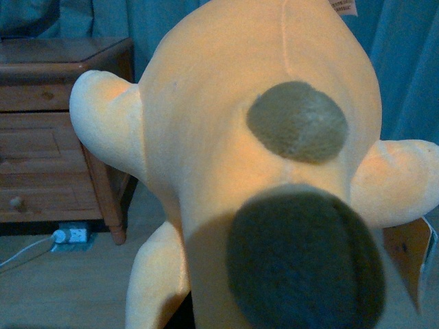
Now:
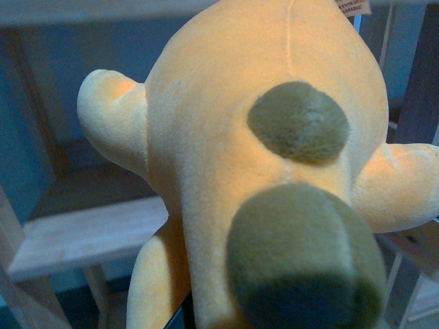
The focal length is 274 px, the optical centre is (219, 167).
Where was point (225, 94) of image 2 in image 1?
moved
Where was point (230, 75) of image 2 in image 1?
moved
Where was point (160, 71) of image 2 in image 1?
moved
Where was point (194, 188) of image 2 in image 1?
moved
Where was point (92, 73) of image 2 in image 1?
moved
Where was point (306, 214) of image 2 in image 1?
moved
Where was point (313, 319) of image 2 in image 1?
on the gripper
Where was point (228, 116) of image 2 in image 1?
moved
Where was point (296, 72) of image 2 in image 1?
moved
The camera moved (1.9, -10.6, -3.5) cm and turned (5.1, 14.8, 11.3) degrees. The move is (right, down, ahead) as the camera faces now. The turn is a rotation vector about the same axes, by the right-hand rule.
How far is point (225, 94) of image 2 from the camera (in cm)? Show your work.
Same point in image 1: it moved, so can't triangulate
Depth by eye ≈ 7.6 cm
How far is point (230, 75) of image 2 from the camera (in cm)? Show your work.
Same point in image 1: it moved, so can't triangulate
Depth by eye ≈ 8.2 cm
